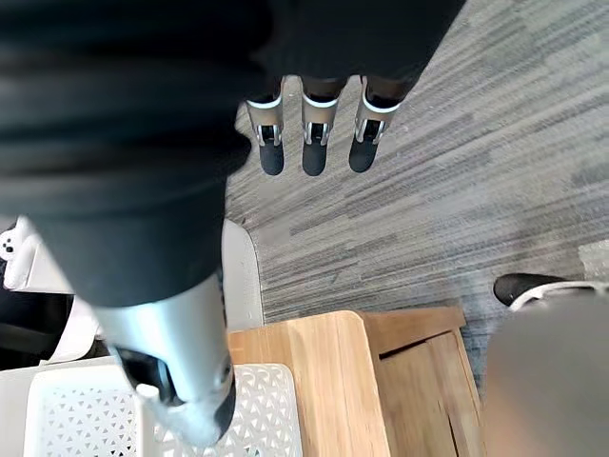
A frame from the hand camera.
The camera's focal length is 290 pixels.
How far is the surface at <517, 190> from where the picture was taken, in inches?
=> ~22.2 inches.
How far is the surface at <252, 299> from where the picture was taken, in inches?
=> ~37.2 inches.
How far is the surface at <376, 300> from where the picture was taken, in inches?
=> ~28.0 inches.
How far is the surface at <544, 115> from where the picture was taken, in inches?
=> ~21.6 inches.
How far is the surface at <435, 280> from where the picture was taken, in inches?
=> ~25.0 inches.
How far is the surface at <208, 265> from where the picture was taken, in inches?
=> ~2.4 inches.
